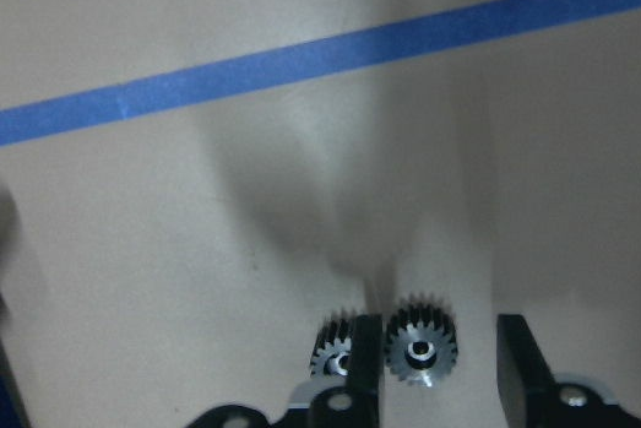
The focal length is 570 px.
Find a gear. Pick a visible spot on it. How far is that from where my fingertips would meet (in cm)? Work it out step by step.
Where the fingertips would meet: at (439, 349), depth ≈ 16.0 cm
Gear: at (421, 348), depth ≈ 16.8 cm
Forward = object depth - fingertip depth = 16.8 - 16.0 = 0.8 cm
Right of the fingertips ≈ -0.5 cm
Down from the fingertips ≈ 0.3 cm
Distance = √(forward² + right² + down²) = √(0.8² + (-0.5)² + 0.3²) = 1.0 cm
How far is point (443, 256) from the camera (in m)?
0.169
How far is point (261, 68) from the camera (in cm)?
15.7
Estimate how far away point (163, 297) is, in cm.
17.3
